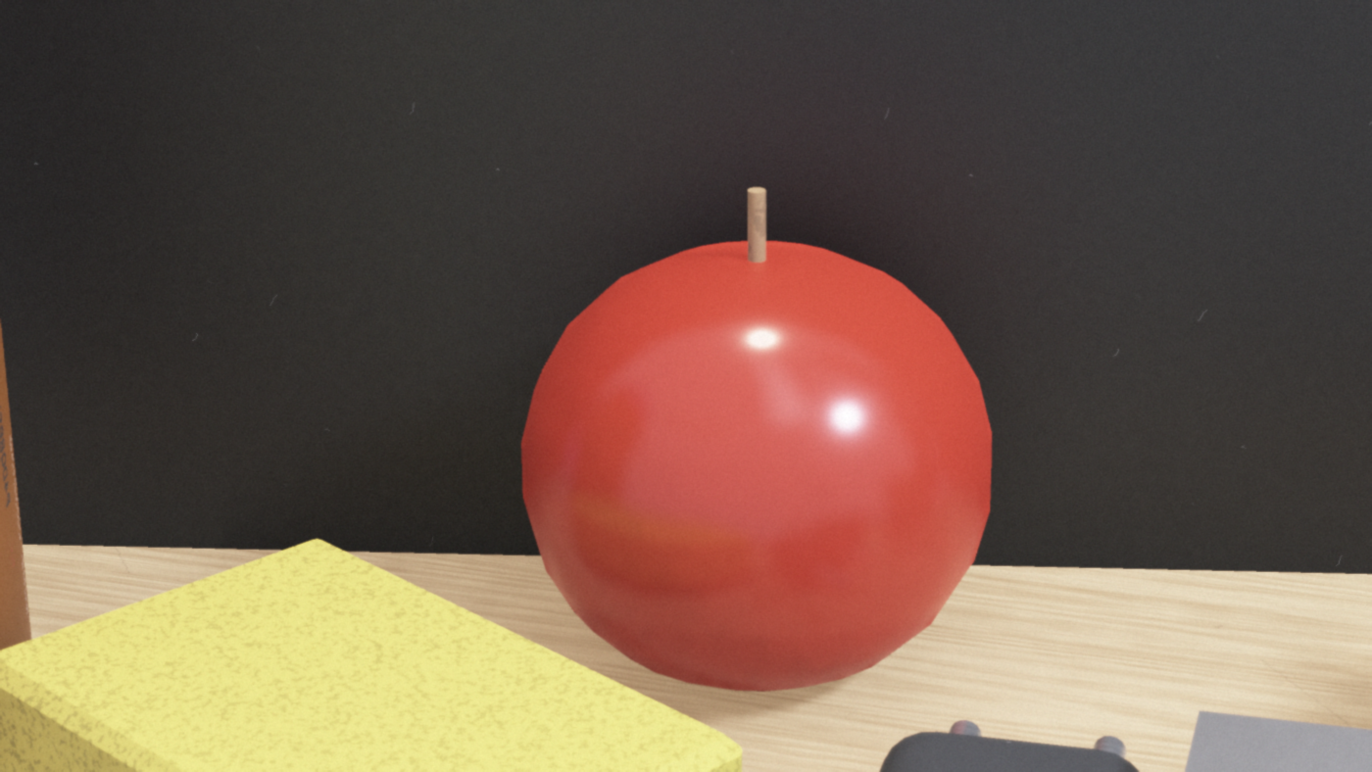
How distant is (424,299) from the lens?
0.459 m

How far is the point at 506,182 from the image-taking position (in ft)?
1.480

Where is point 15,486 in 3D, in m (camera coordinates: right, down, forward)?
(-0.089, 0.013, 0.397)

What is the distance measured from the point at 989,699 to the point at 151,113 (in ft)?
0.504

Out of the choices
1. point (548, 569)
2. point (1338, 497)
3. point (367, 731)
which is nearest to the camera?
point (367, 731)

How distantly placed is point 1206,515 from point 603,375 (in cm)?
11.1

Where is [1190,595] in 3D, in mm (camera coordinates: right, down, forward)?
(77, 32, 457)

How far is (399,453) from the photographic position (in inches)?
18.44

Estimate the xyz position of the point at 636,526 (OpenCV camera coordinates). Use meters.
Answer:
(-0.007, 0.019, 0.398)

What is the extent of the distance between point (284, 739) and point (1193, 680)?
141 millimetres

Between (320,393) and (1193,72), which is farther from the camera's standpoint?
(320,393)

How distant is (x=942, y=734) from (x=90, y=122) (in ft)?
0.556

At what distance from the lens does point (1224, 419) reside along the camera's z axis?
1.496 ft

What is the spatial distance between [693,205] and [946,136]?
1.56 inches

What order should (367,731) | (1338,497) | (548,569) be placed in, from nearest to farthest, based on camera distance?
(367,731) < (548,569) < (1338,497)

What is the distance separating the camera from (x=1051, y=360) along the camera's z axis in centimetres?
45.5

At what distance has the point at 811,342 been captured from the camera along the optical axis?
15.72 inches

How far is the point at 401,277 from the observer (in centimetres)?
45.8

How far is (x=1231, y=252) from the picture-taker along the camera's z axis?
1.465 feet

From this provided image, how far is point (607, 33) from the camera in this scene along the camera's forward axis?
44.1cm

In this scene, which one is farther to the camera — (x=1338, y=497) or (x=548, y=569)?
(x=1338, y=497)

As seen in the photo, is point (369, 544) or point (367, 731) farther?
point (369, 544)

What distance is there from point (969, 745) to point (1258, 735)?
36 millimetres
